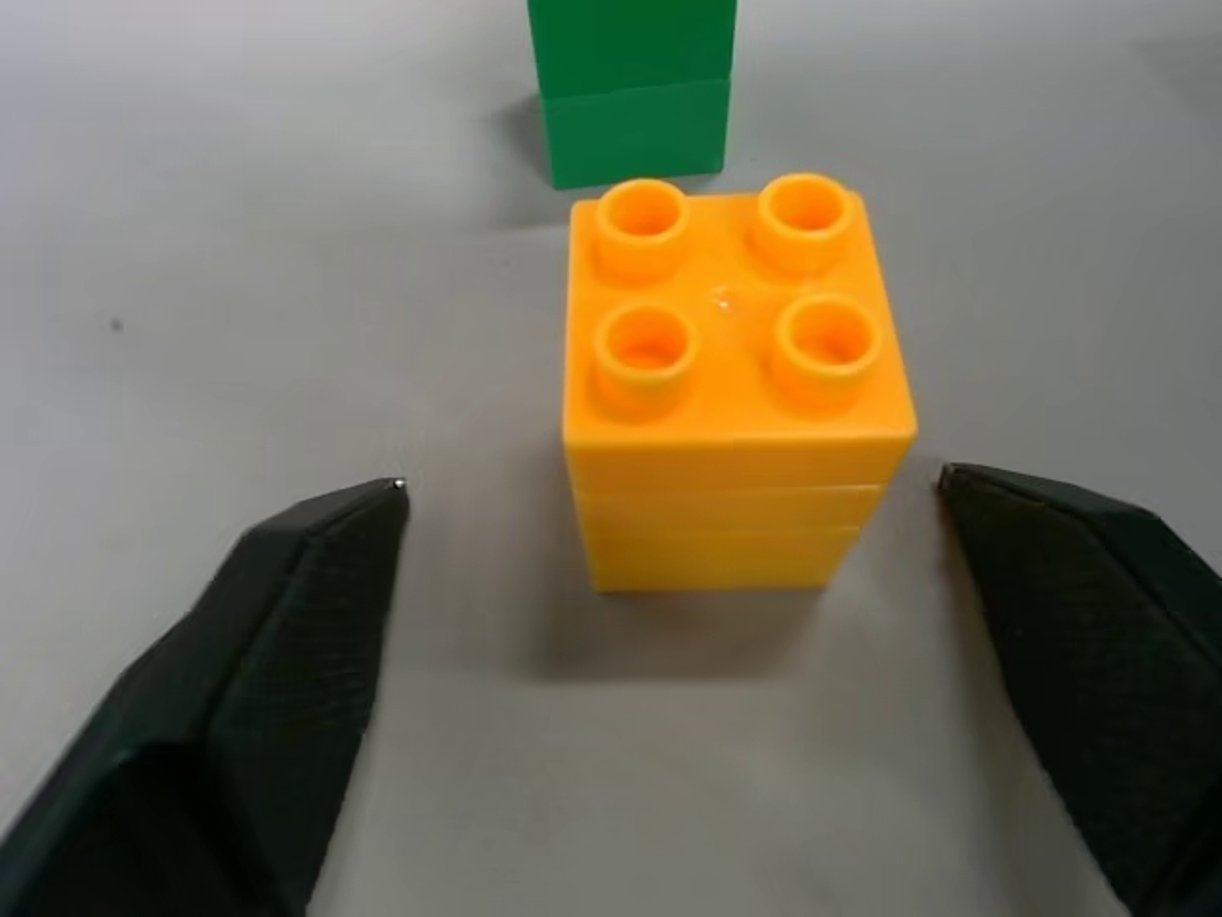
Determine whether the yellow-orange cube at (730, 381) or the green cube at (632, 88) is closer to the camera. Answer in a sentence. Out of the yellow-orange cube at (730, 381) and the green cube at (632, 88), closest to the camera is the yellow-orange cube.
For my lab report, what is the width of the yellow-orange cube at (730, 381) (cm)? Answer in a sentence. The true width of the yellow-orange cube at (730, 381) is 3.0cm.
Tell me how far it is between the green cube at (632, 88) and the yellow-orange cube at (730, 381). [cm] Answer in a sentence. From the green cube at (632, 88) to the yellow-orange cube at (730, 381) it is 6.8cm.
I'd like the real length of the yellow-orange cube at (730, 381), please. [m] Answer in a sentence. The span of the yellow-orange cube at (730, 381) along its longest direction is 0.044m.
